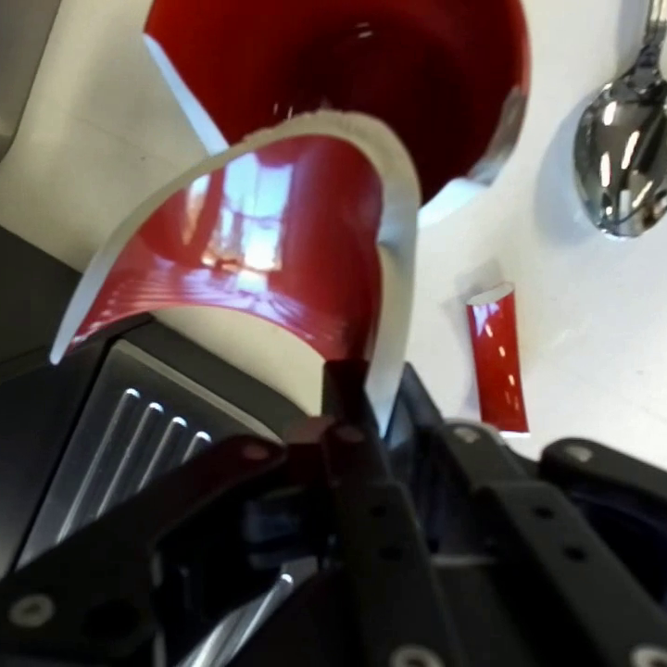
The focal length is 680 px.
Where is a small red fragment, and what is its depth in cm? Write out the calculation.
Pixel: (497, 367)
Edges: (474, 364), (519, 359)
Size in pixels = √((519 - 474)² + (364 - 359)²) = 45 px
True size ≈ 1.6 cm
Distance = focal length · true size / size in pixels = 680 · 1.6 / 45 = 24.2 cm
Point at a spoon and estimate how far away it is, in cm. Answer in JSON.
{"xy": [633, 157], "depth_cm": 21.6}
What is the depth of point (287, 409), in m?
0.278
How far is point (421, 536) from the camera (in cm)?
9.3
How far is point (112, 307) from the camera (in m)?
0.193
